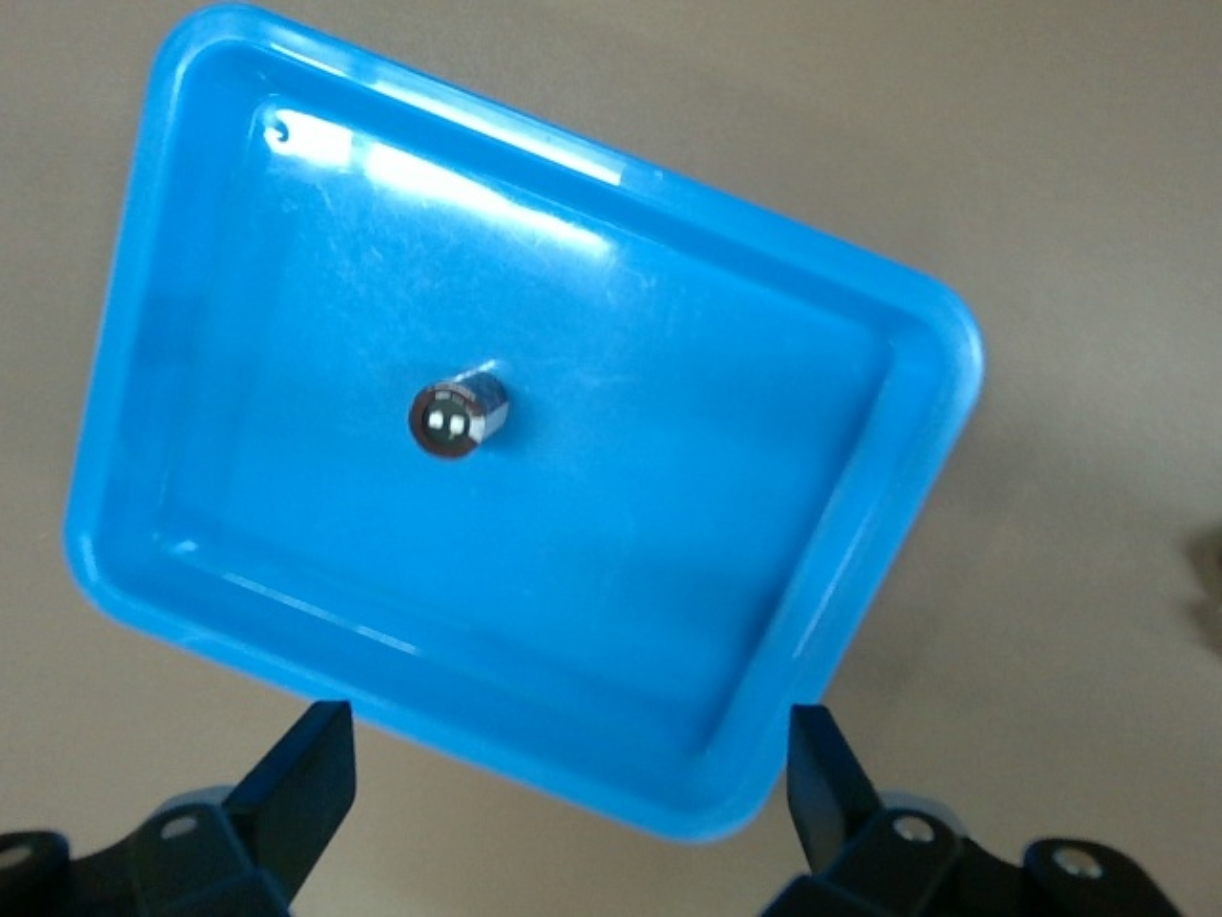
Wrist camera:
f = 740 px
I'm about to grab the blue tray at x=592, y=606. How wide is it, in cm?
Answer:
That'd be about 33.3 centimeters.
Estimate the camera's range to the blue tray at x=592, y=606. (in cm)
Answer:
Roughly 34.3 centimeters from the viewpoint.
